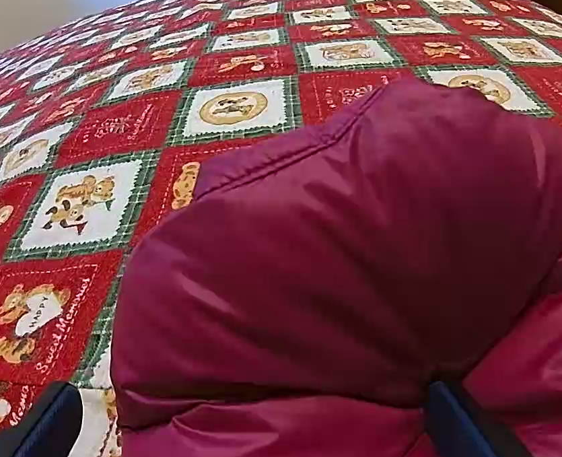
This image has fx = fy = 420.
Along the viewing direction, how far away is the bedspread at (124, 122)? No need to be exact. 31 cm from the camera.
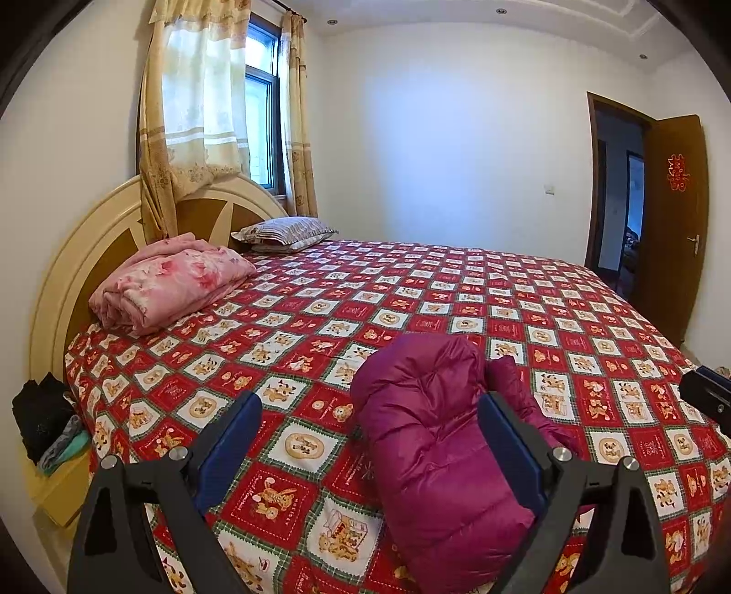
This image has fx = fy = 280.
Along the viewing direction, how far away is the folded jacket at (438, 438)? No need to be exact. 28 cm from the camera.
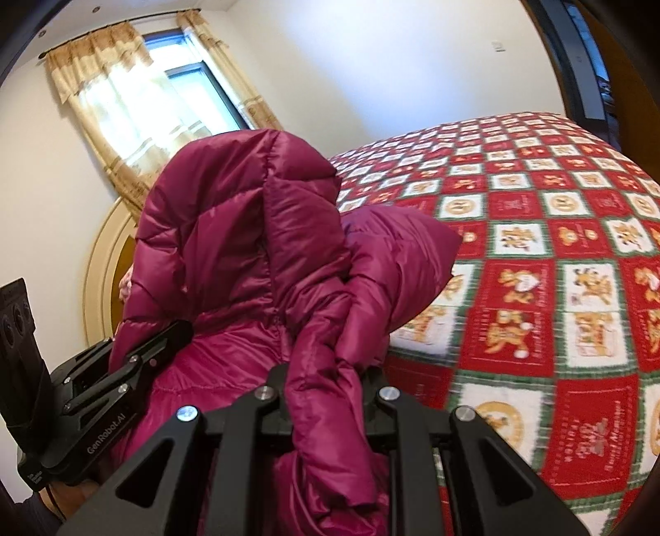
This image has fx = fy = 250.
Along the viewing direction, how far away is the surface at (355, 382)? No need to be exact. 8 cm from the camera.
